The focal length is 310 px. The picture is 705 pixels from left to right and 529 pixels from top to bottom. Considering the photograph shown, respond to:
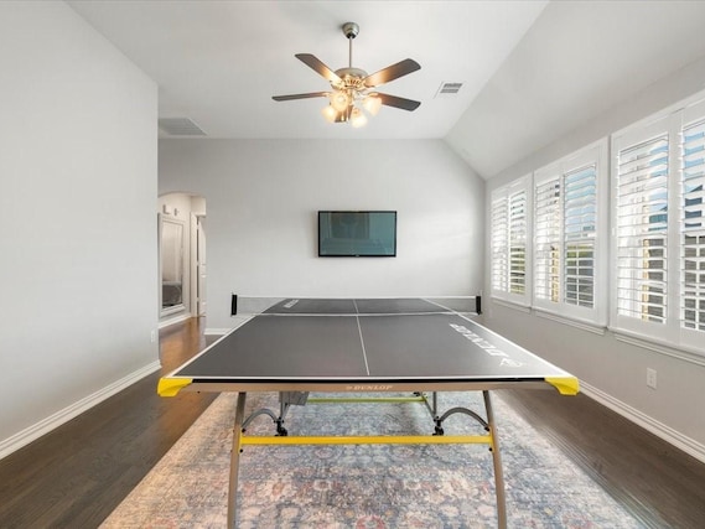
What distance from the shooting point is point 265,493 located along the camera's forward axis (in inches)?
60.8

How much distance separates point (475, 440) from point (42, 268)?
2.80m

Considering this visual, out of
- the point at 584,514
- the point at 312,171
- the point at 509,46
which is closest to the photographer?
the point at 584,514

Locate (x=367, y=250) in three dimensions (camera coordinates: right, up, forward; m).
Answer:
(0.22, 0.21, 4.73)

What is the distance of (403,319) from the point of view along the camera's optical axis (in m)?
2.21

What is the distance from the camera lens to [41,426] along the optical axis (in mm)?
2017

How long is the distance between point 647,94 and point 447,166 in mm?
2700

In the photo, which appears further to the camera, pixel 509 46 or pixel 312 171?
pixel 312 171

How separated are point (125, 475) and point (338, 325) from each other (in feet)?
4.59

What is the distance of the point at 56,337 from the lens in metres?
2.14

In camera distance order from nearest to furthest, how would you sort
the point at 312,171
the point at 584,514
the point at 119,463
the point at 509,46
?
the point at 584,514 < the point at 119,463 < the point at 509,46 < the point at 312,171

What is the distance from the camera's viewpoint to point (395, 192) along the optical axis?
4784mm

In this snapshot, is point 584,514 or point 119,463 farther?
point 119,463

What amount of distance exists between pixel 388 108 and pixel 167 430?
3856 millimetres

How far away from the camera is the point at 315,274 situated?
187 inches

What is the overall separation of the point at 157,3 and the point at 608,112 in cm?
351

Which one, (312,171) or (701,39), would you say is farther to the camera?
(312,171)

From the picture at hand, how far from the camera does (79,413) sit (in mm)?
2292

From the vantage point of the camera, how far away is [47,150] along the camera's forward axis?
207cm

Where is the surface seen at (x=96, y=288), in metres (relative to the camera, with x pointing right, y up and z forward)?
(-2.07, -0.19, 2.48)

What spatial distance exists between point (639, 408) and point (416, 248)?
3.06 m

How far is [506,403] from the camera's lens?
2.50 meters

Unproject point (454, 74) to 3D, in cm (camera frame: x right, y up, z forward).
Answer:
(100, 186, 306)
